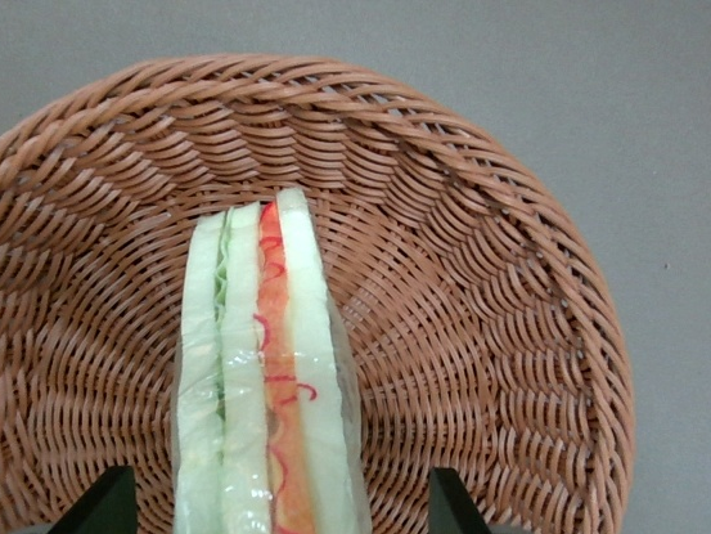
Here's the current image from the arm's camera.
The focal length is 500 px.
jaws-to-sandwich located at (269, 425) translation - 0.1 in to the left, 1.1 in up, 1.0 in back
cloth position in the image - not in frame
